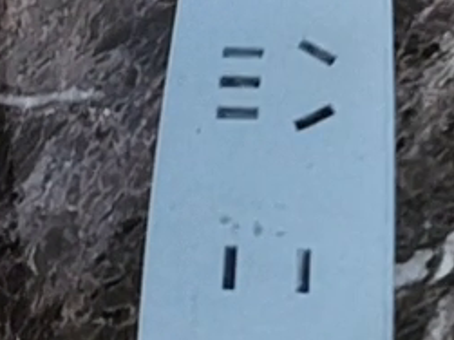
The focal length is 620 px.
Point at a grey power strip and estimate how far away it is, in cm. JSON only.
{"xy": [264, 319], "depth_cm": 10.3}
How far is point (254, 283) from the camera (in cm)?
10.5
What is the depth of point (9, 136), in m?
0.142
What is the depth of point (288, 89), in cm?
11.5
